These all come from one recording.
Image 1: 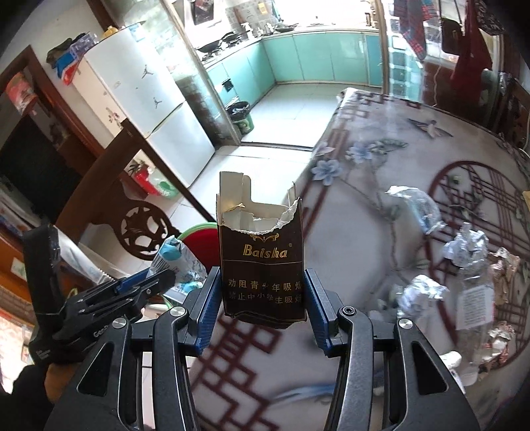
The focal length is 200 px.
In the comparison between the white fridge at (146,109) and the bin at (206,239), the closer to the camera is the bin.
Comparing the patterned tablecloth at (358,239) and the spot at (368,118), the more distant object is the spot at (368,118).
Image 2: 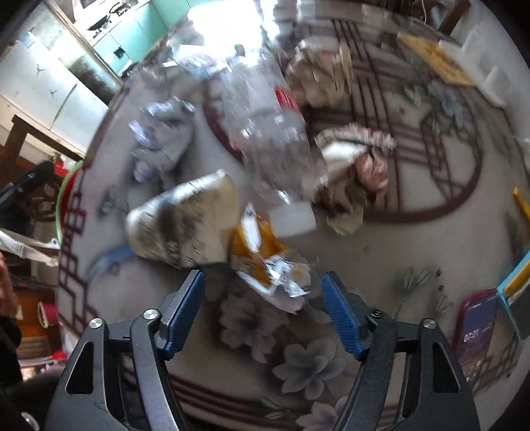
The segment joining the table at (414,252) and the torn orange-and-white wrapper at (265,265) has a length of 0.136 m.
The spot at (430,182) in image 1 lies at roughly 0.277 m from the camera.
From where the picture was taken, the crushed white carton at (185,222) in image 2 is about 0.139 m away.
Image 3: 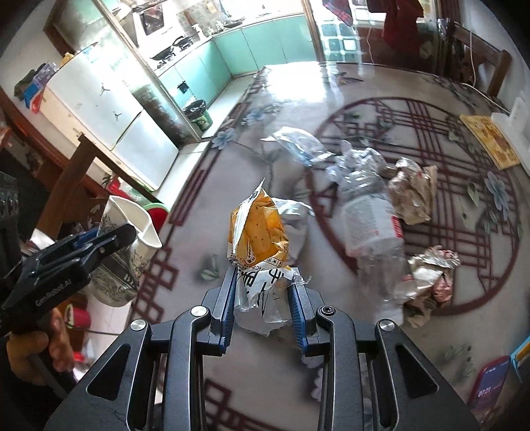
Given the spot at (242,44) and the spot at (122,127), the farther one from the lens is the spot at (242,44).
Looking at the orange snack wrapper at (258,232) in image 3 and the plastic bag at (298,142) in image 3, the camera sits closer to the orange snack wrapper.
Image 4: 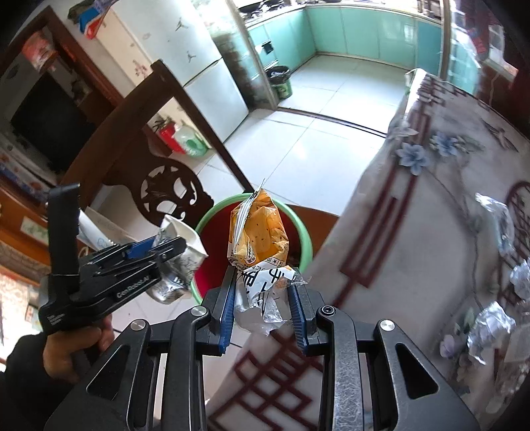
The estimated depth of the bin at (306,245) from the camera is 0.320 m.
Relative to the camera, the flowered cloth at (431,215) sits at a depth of 0.198 m.
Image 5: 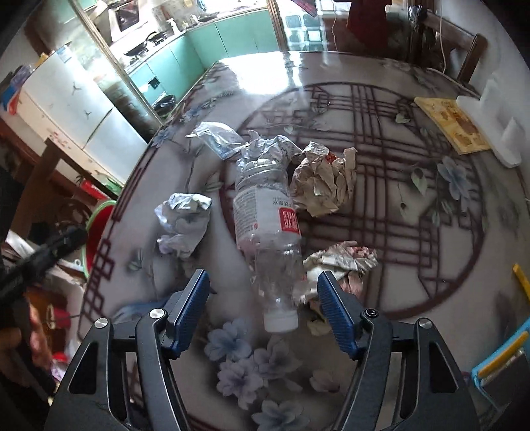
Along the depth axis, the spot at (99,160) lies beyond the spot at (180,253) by 0.981 m.
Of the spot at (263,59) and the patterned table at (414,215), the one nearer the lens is the patterned table at (414,215).
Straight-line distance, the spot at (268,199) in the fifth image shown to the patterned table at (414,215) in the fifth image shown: 0.182 m.
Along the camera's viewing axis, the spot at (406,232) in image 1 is 0.254 m out.
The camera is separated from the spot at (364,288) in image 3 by 0.201 m.
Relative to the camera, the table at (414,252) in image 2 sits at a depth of 0.144 m.
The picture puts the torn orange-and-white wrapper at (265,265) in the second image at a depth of 0.125 m.
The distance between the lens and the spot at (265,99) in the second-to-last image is 1.560 m.
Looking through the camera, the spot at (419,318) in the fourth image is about 0.156 m away.
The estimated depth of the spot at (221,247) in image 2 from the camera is 0.148 m.
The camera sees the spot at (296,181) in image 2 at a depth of 0.140 m.
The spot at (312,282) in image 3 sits 0.227 m from the camera.
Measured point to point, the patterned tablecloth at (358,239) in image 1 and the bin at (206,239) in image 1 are 0.370 m apart.
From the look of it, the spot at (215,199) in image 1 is 1.516 m from the camera.
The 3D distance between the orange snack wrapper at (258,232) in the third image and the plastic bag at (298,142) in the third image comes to 0.236 m.
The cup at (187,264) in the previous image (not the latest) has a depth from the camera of 0.215 m.
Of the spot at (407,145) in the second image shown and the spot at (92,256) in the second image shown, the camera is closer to the spot at (407,145) in the second image shown.
